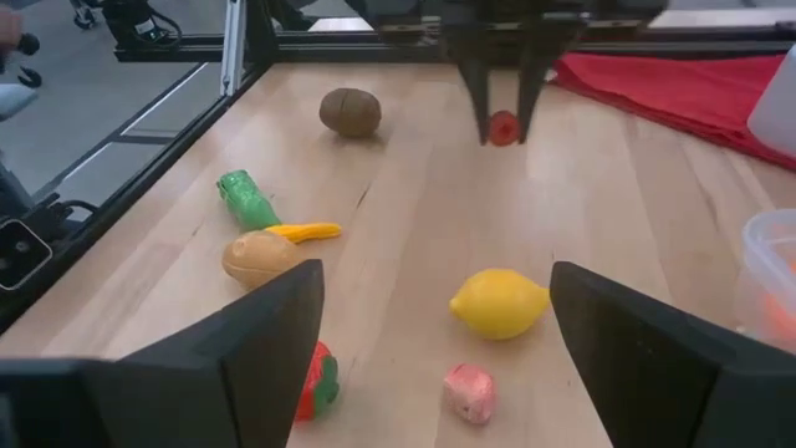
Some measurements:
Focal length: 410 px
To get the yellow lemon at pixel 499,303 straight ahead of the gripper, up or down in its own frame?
Go down.
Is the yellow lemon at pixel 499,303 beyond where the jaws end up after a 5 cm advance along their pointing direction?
yes
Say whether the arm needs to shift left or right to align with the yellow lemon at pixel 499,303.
Right, I think.
